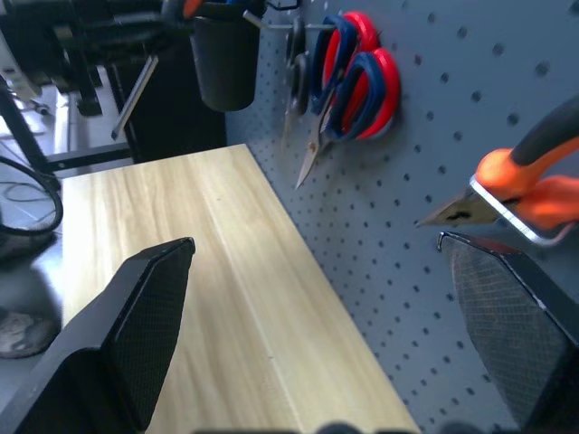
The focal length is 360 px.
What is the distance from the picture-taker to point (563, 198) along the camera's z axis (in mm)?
141

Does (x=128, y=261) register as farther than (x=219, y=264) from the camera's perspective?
No

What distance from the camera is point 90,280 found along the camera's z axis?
41.5 cm

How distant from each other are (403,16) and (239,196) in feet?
1.18

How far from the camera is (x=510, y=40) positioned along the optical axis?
0.16m

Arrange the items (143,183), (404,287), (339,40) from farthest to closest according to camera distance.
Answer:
(143,183) → (404,287) → (339,40)

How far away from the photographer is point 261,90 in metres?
0.49

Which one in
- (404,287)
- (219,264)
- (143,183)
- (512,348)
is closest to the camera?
(512,348)

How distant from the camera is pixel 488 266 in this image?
0.08 meters

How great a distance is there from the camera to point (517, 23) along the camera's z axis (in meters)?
0.16

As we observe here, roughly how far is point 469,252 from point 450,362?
204mm

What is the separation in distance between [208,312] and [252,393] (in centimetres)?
9.9

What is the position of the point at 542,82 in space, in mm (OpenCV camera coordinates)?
(110, -58, 153)

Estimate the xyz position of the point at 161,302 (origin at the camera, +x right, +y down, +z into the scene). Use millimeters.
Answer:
(-28, 19, 80)

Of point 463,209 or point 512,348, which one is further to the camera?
point 463,209

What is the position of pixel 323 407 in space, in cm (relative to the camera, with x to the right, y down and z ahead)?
(3.4, 17.8, 33.4)

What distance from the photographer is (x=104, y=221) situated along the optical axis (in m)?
0.48

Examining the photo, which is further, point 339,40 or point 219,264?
point 219,264

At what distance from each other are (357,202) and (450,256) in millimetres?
219

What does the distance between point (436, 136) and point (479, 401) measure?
179 millimetres

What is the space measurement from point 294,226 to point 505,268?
0.42 m

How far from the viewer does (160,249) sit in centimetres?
9.0

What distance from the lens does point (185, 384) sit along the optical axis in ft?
1.11
